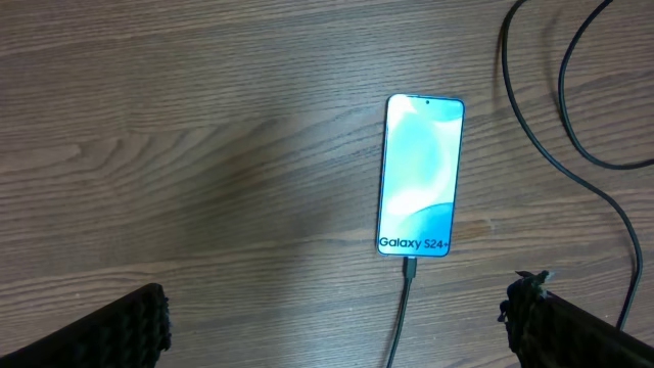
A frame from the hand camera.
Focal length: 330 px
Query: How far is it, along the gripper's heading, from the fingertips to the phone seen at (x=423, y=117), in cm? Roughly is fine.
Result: Around 24 cm.
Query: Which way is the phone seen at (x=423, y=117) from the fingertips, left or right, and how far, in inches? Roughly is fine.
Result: 4 in to the right.
